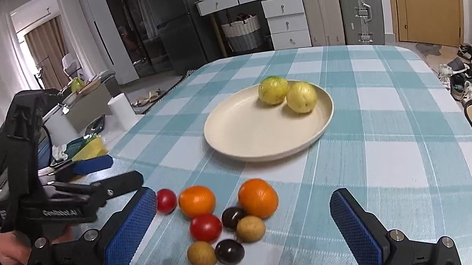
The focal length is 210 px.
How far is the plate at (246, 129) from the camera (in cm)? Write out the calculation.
Real size ≈ 19.4 cm
Edges: (205, 123), (328, 122)
Size in the image = √((328 - 205)² + (123 - 122)²) = 123 px
Distance = focal length · real size / size in the image = 210 · 19.4 / 123 = 33.1 cm
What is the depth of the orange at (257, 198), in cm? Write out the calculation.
Real size ≈ 3.5 cm
Edges: (246, 211), (270, 185)
Size in the image = √((270 - 246)² + (211 - 185)²) = 35 px
Distance = focal length · real size / size in the image = 210 · 3.5 / 35 = 21.0 cm
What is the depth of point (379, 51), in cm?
46.1
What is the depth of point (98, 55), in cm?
301.7
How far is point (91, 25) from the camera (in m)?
2.68
